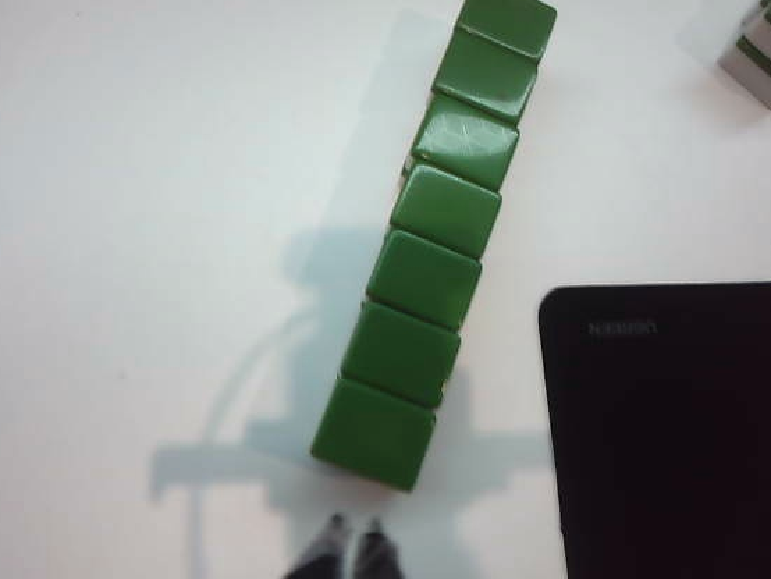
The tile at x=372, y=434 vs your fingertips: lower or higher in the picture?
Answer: higher
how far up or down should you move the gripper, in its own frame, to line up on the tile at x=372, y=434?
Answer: down: 0.093 metres
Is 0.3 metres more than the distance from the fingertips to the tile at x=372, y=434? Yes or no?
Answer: yes
